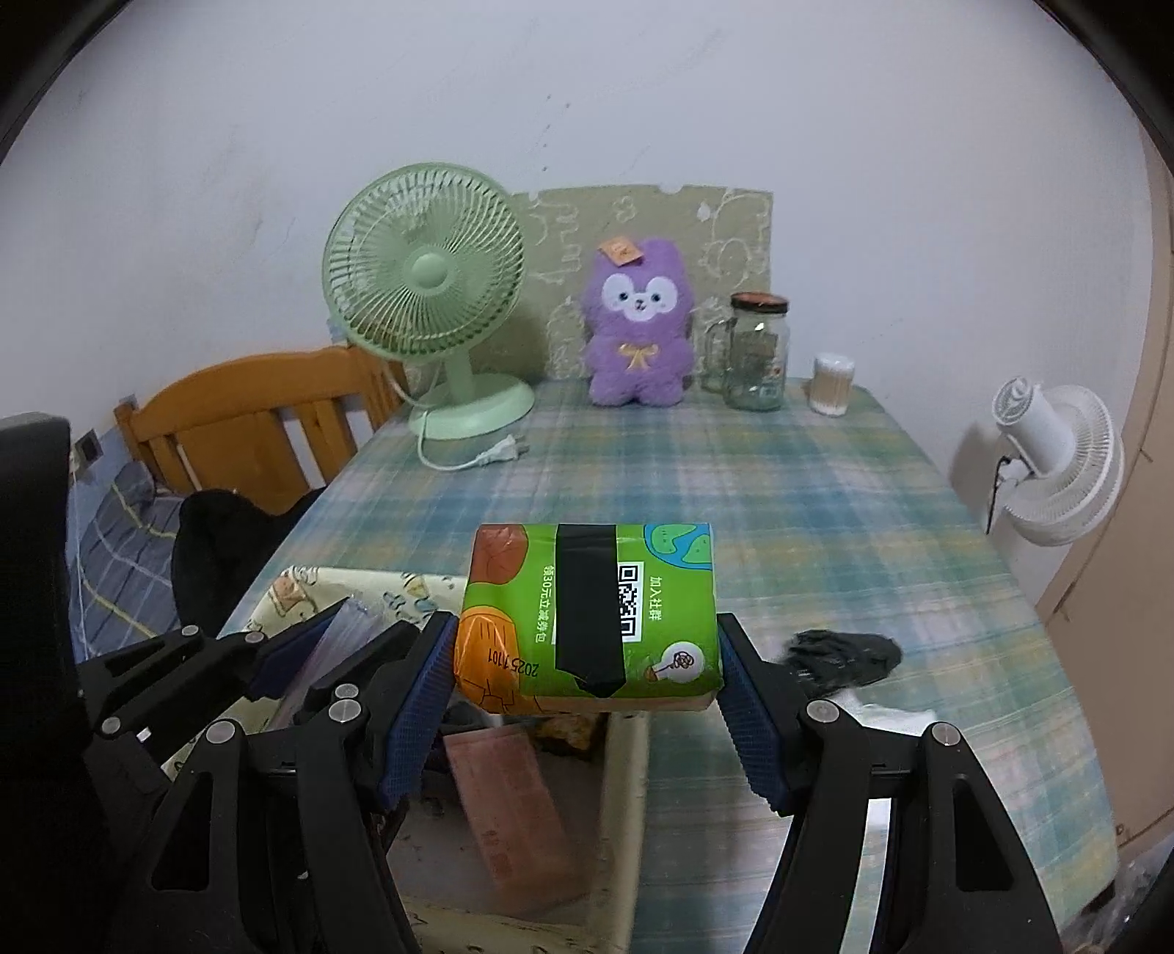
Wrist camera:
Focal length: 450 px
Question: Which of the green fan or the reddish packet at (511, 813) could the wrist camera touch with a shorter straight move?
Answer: the reddish packet

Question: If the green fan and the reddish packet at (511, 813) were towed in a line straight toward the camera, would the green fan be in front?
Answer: no

